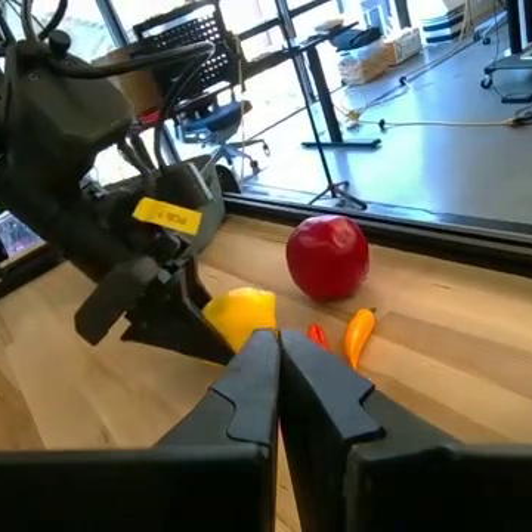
Prompt: To bring the yellow fruit near column 240, row 311 into the middle of the view after focusing on the orange pepper near column 362, row 324, should I tell the operator to pan right or left?
a. left b. right
Response: a. left

Prompt: Which direction, as seen by the camera, would carry the red fruit near column 325, row 250 toward the yellow fruit near column 240, row 311 rather than away from it: left or right?
a. left b. right
Response: a. left

